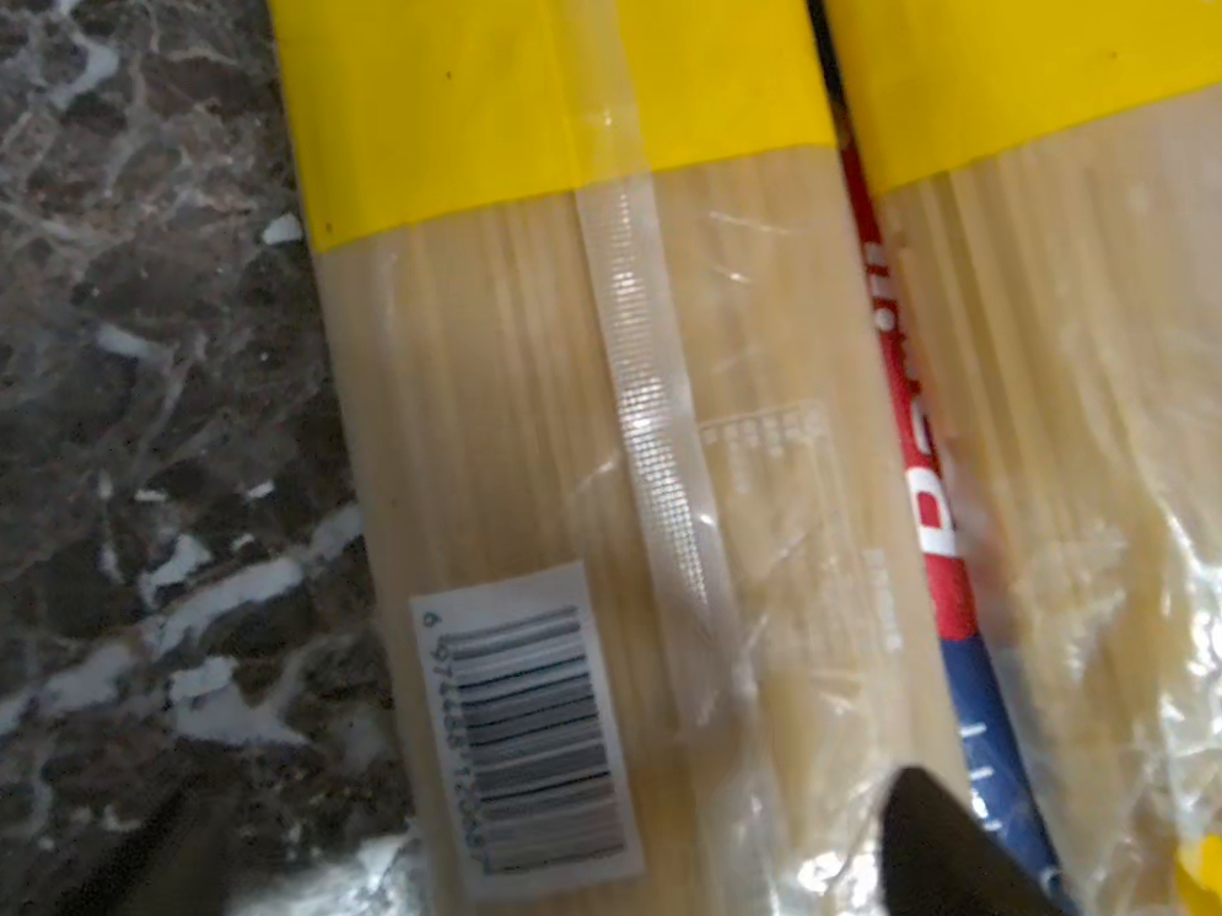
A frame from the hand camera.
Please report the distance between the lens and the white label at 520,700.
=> Maybe 4.3 inches.
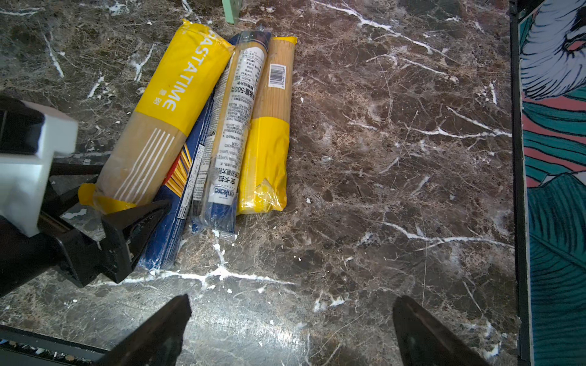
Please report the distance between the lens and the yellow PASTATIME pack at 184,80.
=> Maybe 10.4 inches.
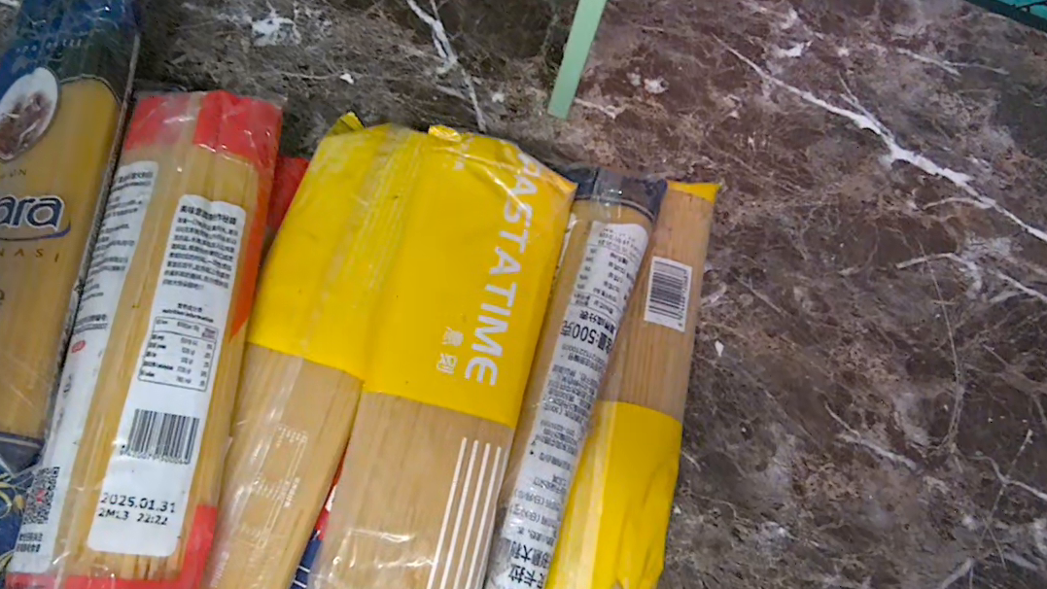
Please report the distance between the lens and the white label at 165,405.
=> Maybe 11.8 inches.
